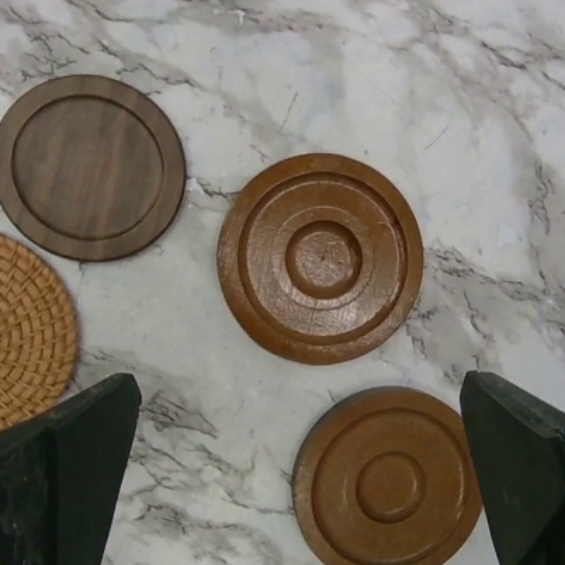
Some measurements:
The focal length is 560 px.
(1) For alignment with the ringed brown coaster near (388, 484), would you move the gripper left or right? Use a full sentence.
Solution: Relative to the end effector, the ringed brown coaster near (388, 484) falls on the right.
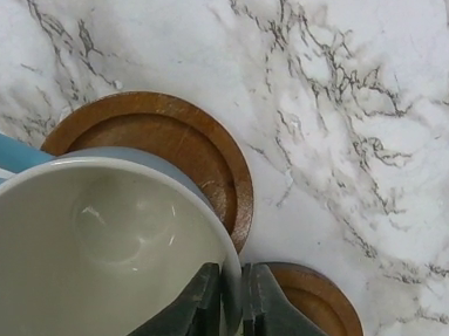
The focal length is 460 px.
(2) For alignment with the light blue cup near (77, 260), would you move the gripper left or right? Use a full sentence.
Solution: Relative to the end effector, the light blue cup near (77, 260) falls on the left.
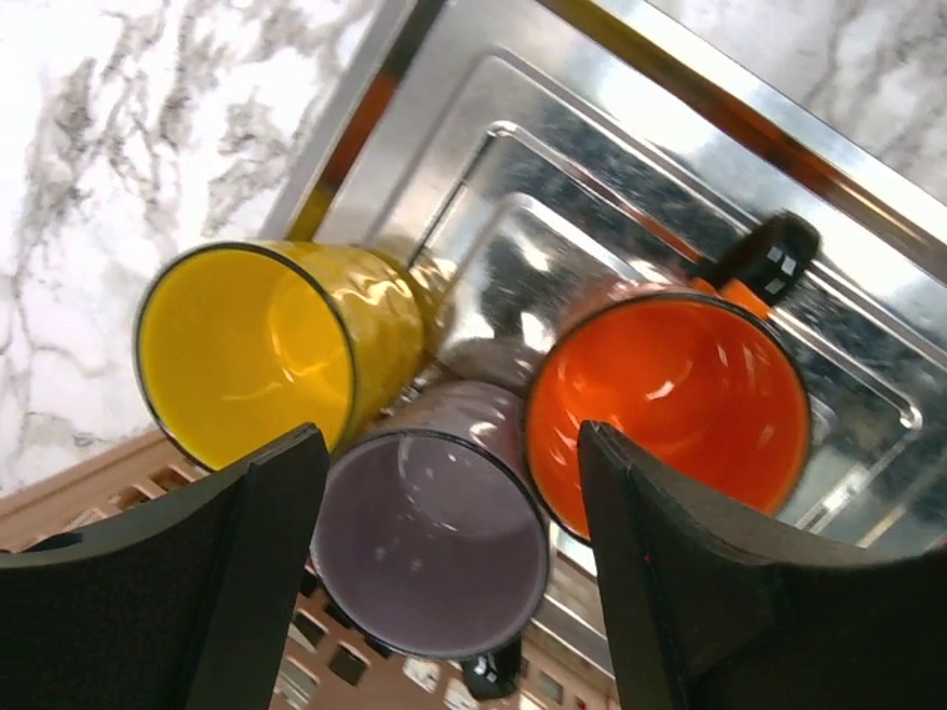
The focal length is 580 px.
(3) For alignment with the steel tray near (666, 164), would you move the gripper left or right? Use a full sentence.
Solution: Relative to the end effector, the steel tray near (666, 164) falls on the right.
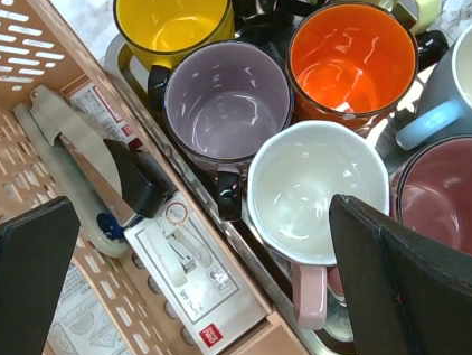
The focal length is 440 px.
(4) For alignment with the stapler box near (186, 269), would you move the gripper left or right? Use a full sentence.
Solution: Relative to the end effector, the stapler box near (186, 269) falls on the left.
